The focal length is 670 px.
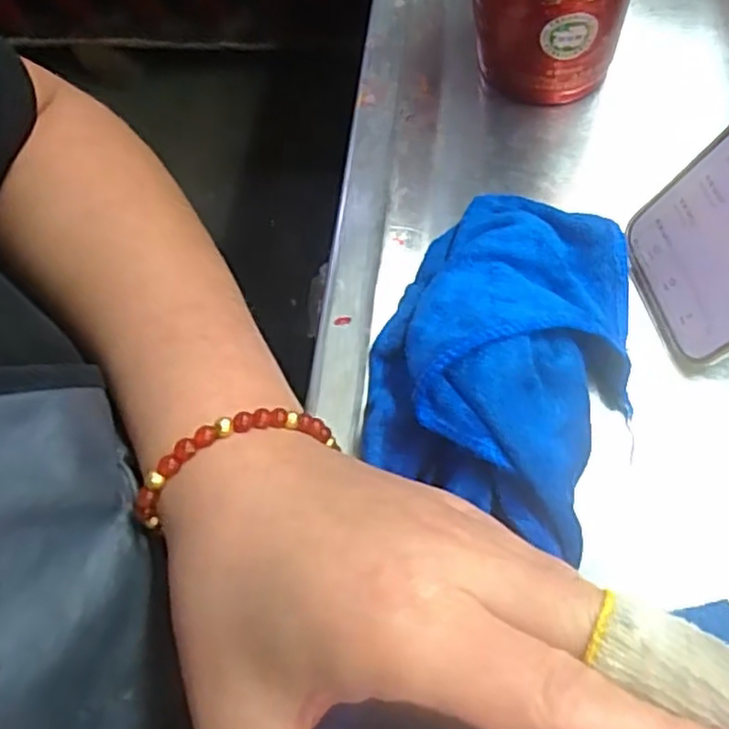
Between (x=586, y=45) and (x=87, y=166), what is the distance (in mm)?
225

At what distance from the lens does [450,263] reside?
0.277m

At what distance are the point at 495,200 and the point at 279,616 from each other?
7.86 inches

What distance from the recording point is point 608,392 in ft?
0.884

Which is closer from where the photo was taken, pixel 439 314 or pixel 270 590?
pixel 270 590

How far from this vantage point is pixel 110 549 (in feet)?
0.739

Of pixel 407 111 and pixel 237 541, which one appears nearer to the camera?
pixel 237 541

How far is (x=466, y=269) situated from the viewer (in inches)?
10.70

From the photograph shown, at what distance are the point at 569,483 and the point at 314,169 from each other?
3.703ft

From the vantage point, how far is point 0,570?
0.661 ft

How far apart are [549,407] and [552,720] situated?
11.1cm

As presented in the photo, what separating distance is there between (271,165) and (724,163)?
1.129 metres

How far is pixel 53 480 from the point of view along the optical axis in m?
0.212

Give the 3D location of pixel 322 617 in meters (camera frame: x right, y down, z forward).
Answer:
(-0.007, 0.056, 0.172)

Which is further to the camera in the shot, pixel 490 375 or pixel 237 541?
pixel 490 375

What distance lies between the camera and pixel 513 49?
0.308 m

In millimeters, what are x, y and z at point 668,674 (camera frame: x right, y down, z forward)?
(71, 70, 158)

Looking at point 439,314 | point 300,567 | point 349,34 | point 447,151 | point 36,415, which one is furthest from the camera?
point 349,34

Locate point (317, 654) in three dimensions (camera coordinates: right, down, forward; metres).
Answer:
(-0.008, 0.064, 0.172)

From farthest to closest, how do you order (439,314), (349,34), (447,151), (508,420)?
1. (349,34)
2. (447,151)
3. (439,314)
4. (508,420)

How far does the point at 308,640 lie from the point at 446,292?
137 millimetres

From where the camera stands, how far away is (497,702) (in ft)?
0.514

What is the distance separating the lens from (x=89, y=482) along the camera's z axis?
0.222 m
